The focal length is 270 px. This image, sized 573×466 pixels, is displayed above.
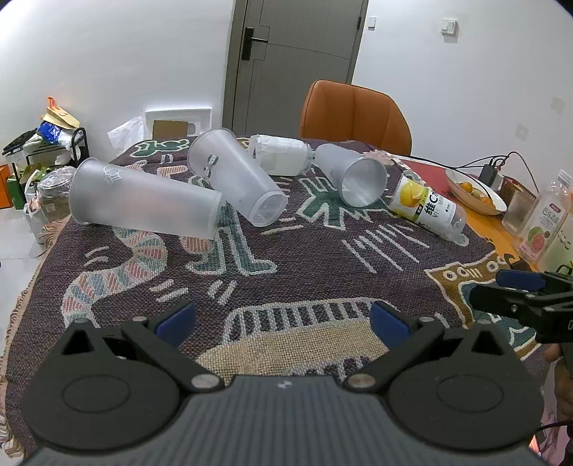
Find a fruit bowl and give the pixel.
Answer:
[475,192]

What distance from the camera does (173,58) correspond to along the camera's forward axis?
1242mm

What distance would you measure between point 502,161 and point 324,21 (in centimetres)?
143.9

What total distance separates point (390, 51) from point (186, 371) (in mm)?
1713

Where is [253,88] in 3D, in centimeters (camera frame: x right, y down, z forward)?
(-19.4, -96.8, 151.1)

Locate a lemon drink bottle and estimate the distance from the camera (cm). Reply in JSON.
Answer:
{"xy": [428, 204], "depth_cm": 36.0}

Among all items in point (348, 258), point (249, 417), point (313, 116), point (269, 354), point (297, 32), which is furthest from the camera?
point (297, 32)

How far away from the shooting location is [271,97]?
5.169 ft

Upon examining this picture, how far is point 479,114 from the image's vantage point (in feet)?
2.50

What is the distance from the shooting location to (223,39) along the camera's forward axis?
1.25 metres

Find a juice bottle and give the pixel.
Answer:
(543, 222)

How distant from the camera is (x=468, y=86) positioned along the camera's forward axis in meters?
0.77

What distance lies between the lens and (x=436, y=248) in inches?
13.73

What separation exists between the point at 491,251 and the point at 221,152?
44.6cm

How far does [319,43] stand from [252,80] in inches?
20.49

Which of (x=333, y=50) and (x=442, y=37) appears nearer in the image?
(x=442, y=37)

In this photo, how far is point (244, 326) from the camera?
0.22 meters

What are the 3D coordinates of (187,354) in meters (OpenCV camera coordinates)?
(-0.077, 0.091, 0.189)

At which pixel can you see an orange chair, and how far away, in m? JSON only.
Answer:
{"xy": [355, 115], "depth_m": 0.878}

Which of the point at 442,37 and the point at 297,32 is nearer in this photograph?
the point at 442,37

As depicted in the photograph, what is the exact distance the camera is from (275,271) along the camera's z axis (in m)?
0.28

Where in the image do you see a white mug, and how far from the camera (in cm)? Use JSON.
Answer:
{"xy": [281, 154], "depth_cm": 41.2}
